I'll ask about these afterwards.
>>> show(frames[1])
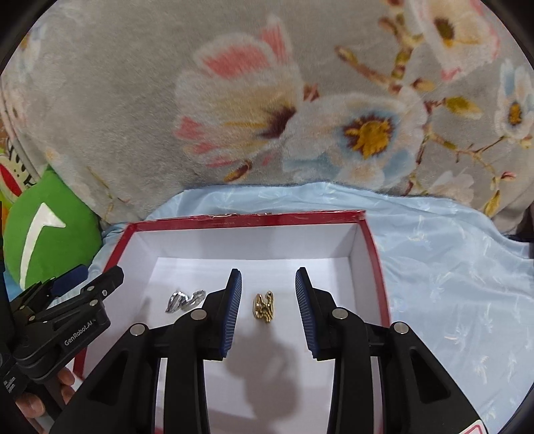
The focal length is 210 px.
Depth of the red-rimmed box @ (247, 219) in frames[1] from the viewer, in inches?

About 9.1 in.

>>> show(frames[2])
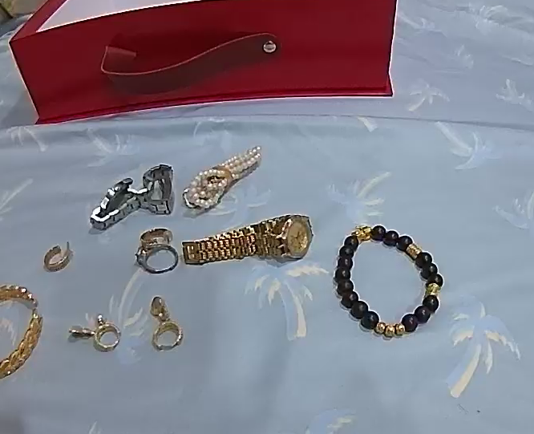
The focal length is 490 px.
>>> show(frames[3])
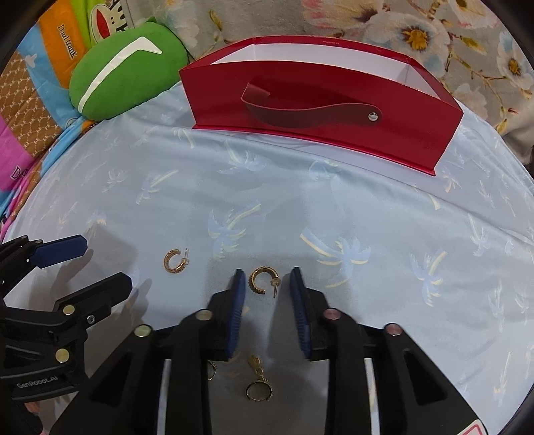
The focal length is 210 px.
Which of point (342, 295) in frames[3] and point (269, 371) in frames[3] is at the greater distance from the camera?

Point (342, 295) in frames[3].

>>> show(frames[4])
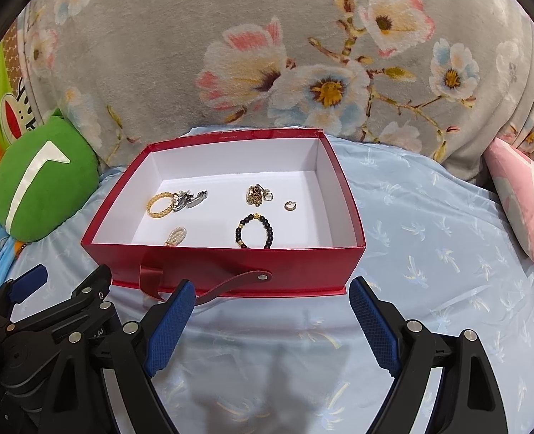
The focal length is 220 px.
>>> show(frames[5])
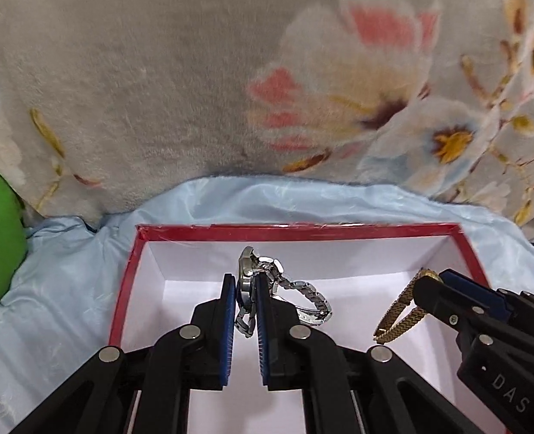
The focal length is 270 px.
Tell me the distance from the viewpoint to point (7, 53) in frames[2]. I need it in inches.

About 22.5 in.

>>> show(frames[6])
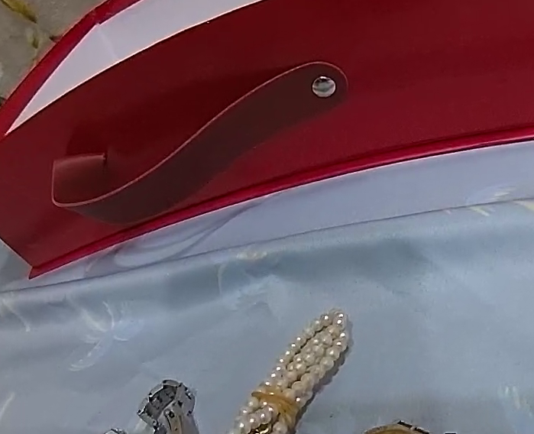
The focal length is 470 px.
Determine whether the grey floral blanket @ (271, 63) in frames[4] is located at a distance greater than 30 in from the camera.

No.

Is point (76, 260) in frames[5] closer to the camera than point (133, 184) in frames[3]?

No.

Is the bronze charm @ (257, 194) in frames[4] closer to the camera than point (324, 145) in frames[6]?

No.

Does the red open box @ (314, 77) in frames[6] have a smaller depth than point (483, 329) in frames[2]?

Yes.

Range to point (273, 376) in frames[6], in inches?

About 5.5 in.

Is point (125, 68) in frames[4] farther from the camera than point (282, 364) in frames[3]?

Yes.

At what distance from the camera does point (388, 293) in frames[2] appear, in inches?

About 9.5 in.

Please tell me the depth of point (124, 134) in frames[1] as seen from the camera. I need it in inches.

About 9.3 in.

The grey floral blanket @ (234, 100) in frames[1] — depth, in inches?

About 8.1 in.

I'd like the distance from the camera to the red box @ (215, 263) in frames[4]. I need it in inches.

About 7.9 in.

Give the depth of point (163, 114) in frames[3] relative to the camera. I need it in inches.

About 12.0 in.

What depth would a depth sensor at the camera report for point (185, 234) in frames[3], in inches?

About 5.9 in.

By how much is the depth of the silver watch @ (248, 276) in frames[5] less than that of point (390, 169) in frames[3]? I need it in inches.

2.5 in.

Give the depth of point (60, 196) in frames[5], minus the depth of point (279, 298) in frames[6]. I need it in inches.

4.0 in.

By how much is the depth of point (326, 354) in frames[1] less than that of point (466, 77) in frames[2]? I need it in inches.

14.3 in.

